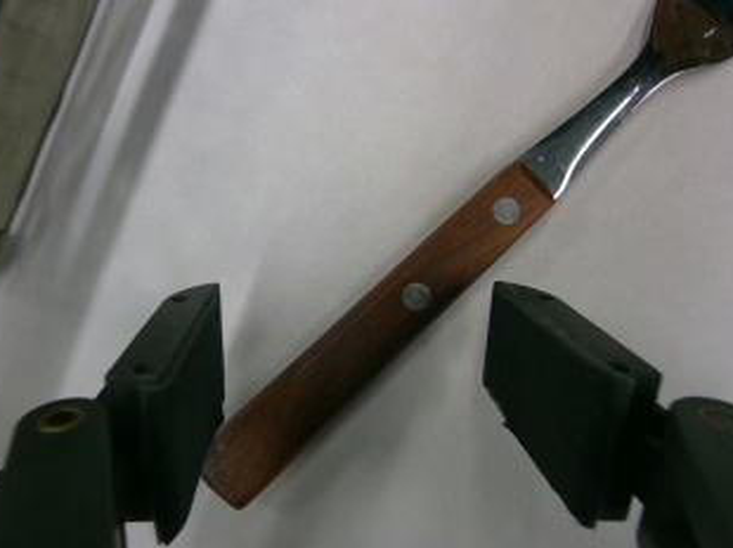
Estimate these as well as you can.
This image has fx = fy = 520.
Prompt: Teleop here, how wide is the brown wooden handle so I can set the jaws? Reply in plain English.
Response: About 1.3 cm.

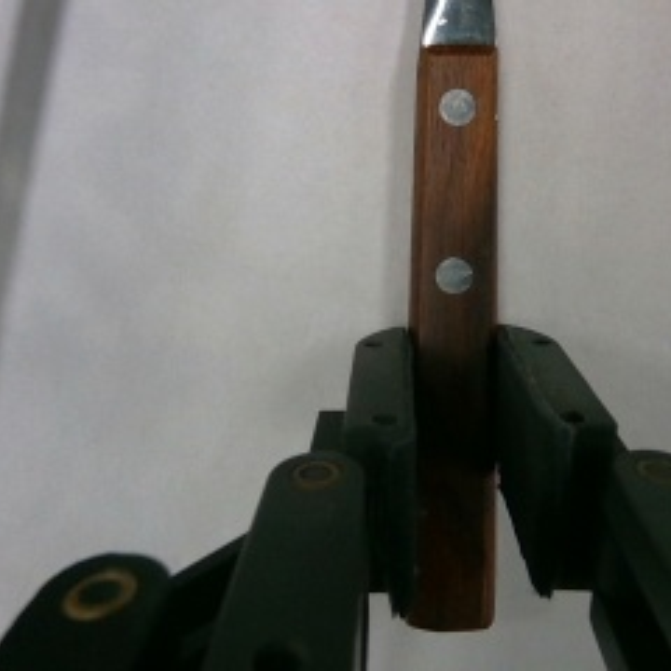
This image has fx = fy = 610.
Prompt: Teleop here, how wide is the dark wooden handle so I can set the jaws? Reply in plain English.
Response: About 1.1 cm.

